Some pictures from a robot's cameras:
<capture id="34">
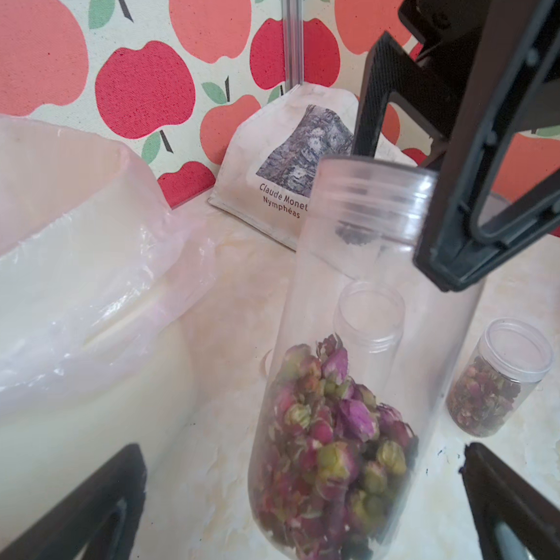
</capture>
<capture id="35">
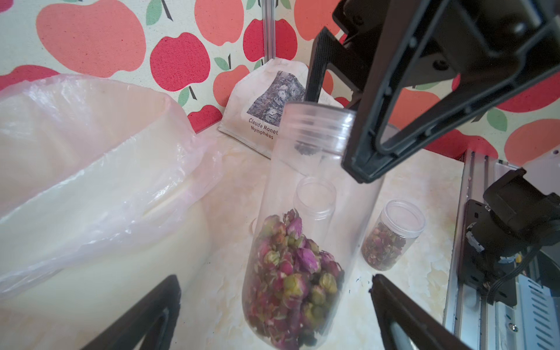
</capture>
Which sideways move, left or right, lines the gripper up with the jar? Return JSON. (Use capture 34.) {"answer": "right"}
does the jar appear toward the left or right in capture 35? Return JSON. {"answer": "right"}
